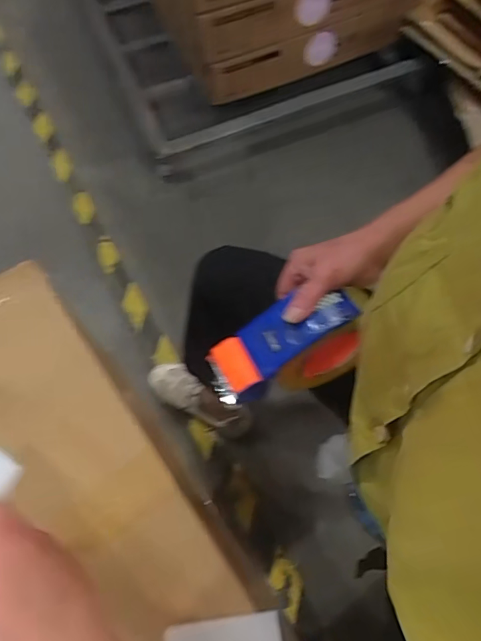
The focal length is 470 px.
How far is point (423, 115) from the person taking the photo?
3.904 feet

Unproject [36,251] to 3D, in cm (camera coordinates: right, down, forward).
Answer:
(-53.1, -18.1, 121.7)

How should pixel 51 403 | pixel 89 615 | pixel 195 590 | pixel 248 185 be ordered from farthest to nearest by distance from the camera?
pixel 248 185 > pixel 51 403 > pixel 195 590 > pixel 89 615

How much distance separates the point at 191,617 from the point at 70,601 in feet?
0.433

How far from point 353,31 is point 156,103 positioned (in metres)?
0.534

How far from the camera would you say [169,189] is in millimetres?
1209

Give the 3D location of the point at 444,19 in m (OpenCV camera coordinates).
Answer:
(0.503, -0.744, 1.152)

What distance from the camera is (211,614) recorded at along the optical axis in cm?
33.2

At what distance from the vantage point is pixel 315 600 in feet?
2.628

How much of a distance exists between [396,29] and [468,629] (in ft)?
4.500

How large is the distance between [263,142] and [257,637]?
3.954ft

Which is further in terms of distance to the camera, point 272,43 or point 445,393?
point 272,43

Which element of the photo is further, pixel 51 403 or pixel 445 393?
pixel 51 403

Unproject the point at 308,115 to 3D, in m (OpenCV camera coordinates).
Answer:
(0.188, -0.569, 1.296)

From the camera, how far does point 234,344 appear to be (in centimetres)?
46.9

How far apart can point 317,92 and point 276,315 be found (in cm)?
95.1

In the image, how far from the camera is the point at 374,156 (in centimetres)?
121.3

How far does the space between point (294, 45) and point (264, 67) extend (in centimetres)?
8.5

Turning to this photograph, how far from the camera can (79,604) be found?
23.2 centimetres

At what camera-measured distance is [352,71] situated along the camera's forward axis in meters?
1.235

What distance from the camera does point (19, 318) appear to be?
440 millimetres

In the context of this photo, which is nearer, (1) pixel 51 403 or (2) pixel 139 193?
(1) pixel 51 403

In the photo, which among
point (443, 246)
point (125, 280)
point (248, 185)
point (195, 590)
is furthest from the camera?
point (248, 185)
